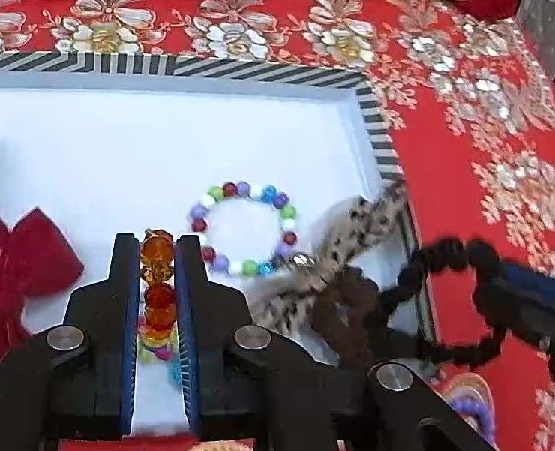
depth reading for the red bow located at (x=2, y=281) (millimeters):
191
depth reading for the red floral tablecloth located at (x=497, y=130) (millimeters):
427
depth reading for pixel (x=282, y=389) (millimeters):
70
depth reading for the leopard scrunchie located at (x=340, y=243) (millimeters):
287
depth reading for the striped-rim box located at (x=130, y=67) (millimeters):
282
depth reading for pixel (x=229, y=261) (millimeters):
280
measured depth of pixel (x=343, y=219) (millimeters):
299
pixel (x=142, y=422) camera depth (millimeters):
230
